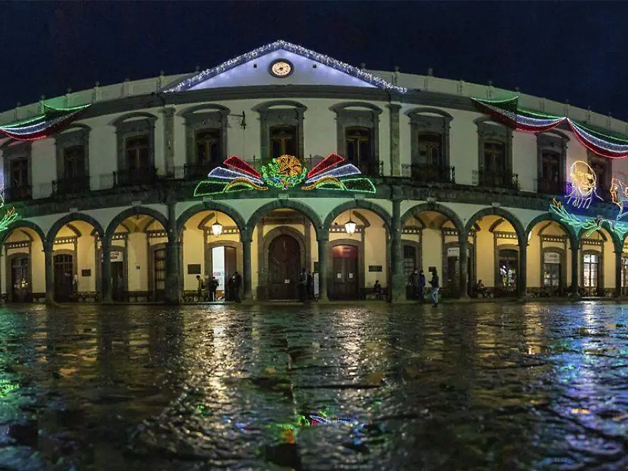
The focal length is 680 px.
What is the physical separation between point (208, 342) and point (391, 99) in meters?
20.0

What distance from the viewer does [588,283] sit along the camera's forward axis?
32.7 meters

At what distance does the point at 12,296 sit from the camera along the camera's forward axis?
104ft

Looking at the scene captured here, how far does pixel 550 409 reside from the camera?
3.63m

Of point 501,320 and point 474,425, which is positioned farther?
point 501,320

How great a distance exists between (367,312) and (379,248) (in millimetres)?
11415

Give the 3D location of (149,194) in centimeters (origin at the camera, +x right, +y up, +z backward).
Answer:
(-657, 165, -2686)

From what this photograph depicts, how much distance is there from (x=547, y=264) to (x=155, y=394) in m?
29.4

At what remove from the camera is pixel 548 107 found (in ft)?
98.5

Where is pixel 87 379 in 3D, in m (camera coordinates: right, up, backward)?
(-1.64, -1.05, -4.86)

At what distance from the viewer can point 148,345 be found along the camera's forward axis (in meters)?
7.78

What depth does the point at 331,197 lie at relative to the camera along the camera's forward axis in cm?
2593

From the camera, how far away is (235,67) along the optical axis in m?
26.3

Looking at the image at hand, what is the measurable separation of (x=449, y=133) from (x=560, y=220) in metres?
6.69

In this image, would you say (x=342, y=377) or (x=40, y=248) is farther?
(x=40, y=248)

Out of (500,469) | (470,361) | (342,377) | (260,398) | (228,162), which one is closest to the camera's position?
(500,469)

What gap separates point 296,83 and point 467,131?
24.0 feet

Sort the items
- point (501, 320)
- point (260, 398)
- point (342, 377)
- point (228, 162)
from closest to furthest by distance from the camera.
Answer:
point (260, 398), point (342, 377), point (501, 320), point (228, 162)

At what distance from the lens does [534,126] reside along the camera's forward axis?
2780cm

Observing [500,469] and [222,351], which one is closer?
[500,469]

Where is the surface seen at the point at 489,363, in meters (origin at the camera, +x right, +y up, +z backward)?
(1.47, -1.07, -5.71)

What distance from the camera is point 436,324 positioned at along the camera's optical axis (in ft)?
38.4

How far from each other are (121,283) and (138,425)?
26959 millimetres
